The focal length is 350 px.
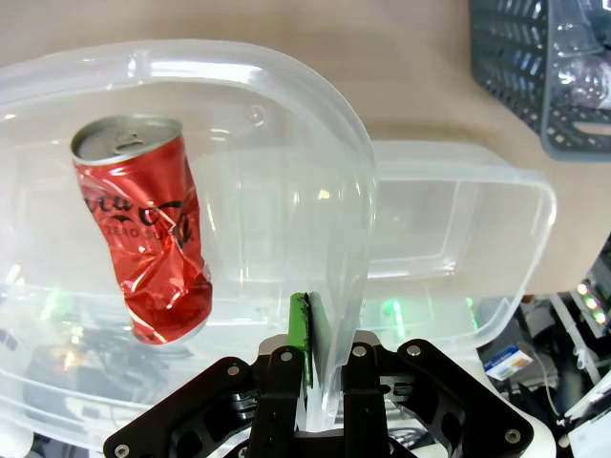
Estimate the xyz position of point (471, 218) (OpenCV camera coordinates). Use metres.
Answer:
(0.184, -0.018, 0.354)

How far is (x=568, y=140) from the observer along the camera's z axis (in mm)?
185

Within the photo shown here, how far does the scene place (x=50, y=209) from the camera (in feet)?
1.028

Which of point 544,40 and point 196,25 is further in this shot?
point 196,25

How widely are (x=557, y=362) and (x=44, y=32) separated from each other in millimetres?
2091

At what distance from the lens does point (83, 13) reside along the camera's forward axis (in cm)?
22.0

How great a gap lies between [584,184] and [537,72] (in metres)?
0.262

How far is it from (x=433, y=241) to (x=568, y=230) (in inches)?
8.01

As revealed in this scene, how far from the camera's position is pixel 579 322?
4.368ft

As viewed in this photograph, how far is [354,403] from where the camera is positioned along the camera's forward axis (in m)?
0.087

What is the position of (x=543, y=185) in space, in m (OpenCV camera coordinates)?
(0.180, -0.038, 0.216)

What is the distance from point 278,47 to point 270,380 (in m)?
0.253

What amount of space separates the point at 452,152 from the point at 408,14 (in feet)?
0.402

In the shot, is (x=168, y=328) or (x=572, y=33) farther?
(x=572, y=33)

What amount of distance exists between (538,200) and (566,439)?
5.200 ft

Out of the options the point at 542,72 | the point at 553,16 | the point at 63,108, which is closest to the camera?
the point at 553,16

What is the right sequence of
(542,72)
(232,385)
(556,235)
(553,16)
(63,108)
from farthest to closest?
(556,235), (63,108), (542,72), (553,16), (232,385)

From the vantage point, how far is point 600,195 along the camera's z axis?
1.082ft

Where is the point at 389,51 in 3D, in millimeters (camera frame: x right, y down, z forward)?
(69, -154, 255)

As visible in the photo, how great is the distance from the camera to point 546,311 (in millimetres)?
1506

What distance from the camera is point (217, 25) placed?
0.241 metres

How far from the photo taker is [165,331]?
15.9 cm
